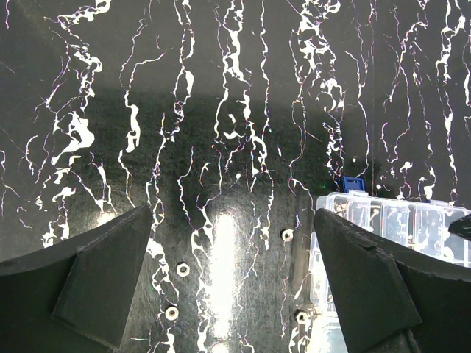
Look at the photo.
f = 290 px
If this image were a map with north pointing up, which of the blue latch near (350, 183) or the nut near (182, 268) would lie further north?
The blue latch
Would telling the robot to swing its gripper leftward in the camera frame send it away from it or toward it, with respect to the blue latch?
Away from it
Which vertical edge of the picture, right or left, is furthest from the blue latch?
Left
Which has less clearance from the photo's bottom edge, the nut near (182, 268) or the blue latch?
The nut
